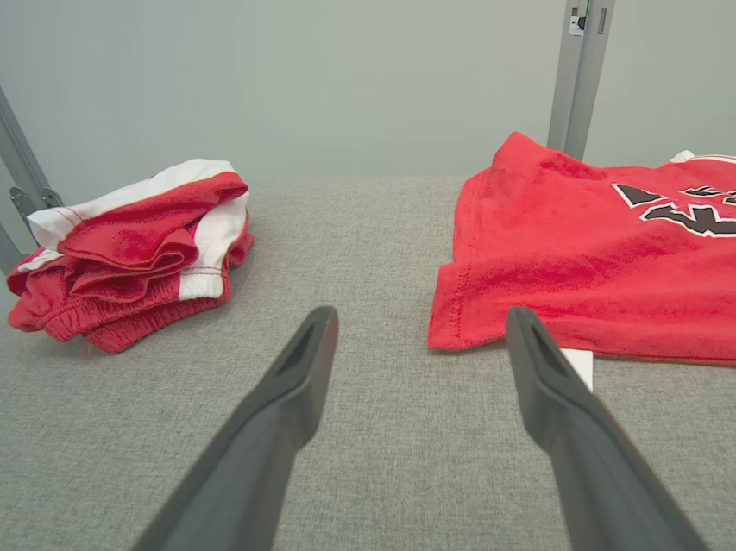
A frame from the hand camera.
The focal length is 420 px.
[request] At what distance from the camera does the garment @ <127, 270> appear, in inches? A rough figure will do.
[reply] 9 in from the camera.
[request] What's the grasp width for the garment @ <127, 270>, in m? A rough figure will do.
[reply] That'd be about 0.08 m.
